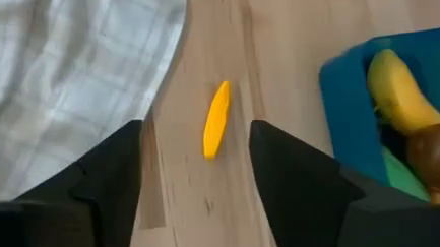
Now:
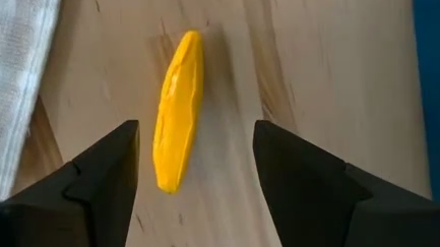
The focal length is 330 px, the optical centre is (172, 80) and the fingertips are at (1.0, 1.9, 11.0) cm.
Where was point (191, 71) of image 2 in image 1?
[225, 99]
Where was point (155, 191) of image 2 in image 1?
[202, 159]
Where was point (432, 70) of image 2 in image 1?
[331, 114]
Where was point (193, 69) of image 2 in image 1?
[226, 99]
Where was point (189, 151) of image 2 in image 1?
[222, 137]
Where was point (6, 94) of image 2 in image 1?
[138, 98]
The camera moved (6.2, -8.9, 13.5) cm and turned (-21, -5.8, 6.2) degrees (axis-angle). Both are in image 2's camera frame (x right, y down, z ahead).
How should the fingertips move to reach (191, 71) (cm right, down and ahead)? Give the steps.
Same point in image 1: (225, 99)
Lens distortion: small
With the camera's turn undone = (225, 99) rotated by (21, 5.8, -6.2) degrees = (259, -35)
Parallax in y = -35 - 71 = -106 px
Pixels from centre = -35 - 80 = -115 px
Depth = (focal length * move down - pixels from centre * move ahead) / parallax = (330 * (-8.9) - (-115) * 13.5) / (-106) = (-2937 - (-1552.5)) / (-106) = -1384.5 / (-106) = 13.1 cm
Right of the camera = (x - centre x) * depth / focal length = (191 - 172) * 13.1 / 330 = 0.8 cm
Down from the camera = (y - centre y) * depth / focal length = (71 - 80) * 13.1 / 330 = -0.4 cm
Offset = (right, down, depth) - fingertips = (0.8, -0.4, 13.1) - (1.0, 1.9, 11.0) = (-0.2, -2.3, 2.1) cm
If I closed now, would that point be between the fingertips? no
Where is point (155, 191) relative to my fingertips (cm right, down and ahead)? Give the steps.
Same point in image 1: (202, 159)
Lens distortion: small
With the camera's turn undone = (202, 159) rotated by (21, 5.8, -6.2) degrees = (237, 31)
Parallax in y = 31 - 191 = -160 px
Pixels from centre = 31 - 80 = -49 px
Depth = (focal length * move down - pixels from centre * move ahead) / parallax = (330 * (-8.9) - (-49) * 13.5) / (-160) = (-2937 - (-661.5)) / (-160) = -2275.5 / (-160) = 14.2 cm
Right of the camera = (x - centre x) * depth / focal length = (155 - 172) * 14.2 / 330 = -0.7 cm
Down from the camera = (y - centre y) * depth / focal length = (191 - 80) * 14.2 / 330 = 4.8 cm
Offset = (right, down, depth) - fingertips = (-0.7, 4.8, 14.2) - (1.0, 1.9, 11.0) = (-1.7, 2.9, 3.2) cm
If I closed now, would that point be between the fingertips? no
